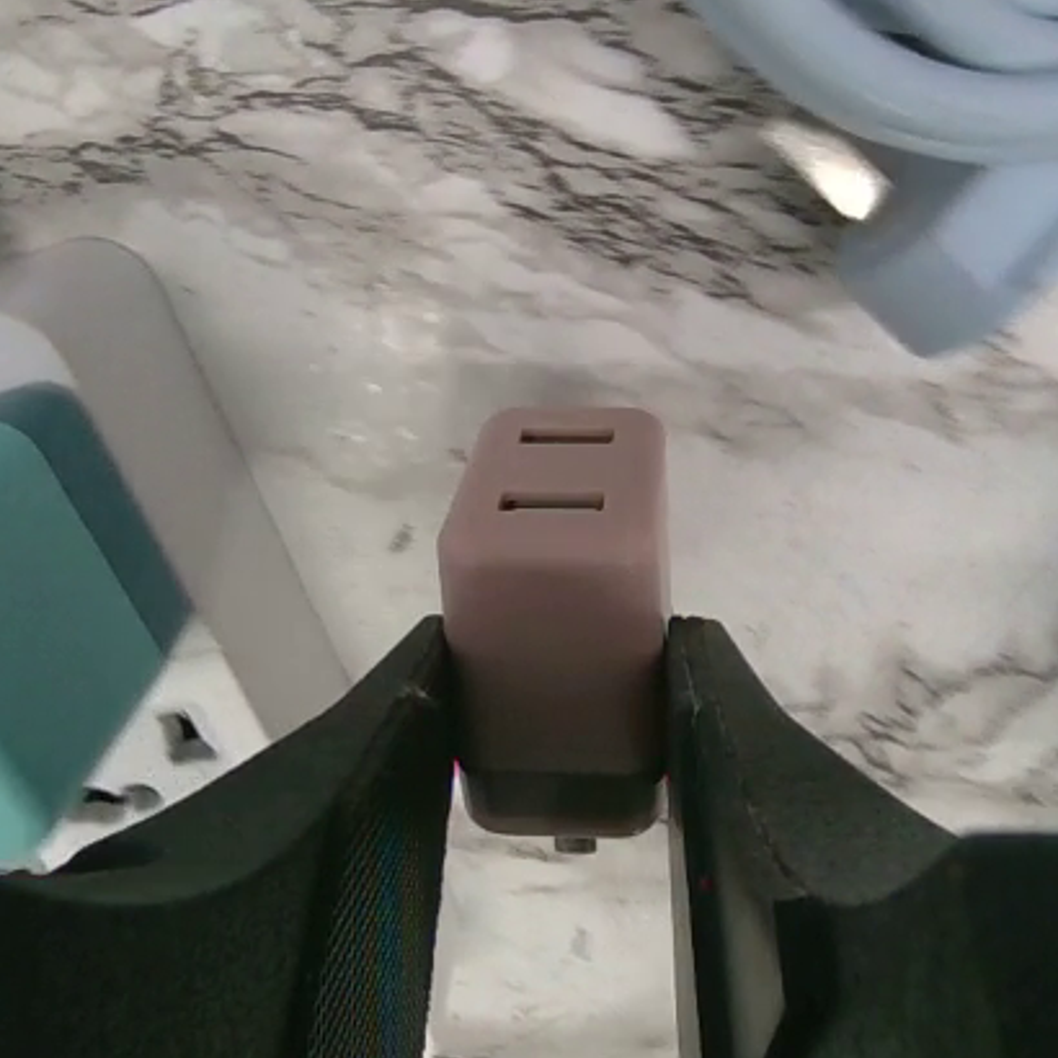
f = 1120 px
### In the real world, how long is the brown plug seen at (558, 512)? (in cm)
~5.6 centimetres

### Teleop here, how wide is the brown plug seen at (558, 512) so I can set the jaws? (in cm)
~2.6 centimetres

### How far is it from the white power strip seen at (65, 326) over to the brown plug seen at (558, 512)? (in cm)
~7.2 centimetres

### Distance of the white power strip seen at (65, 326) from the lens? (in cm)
~14.7 centimetres

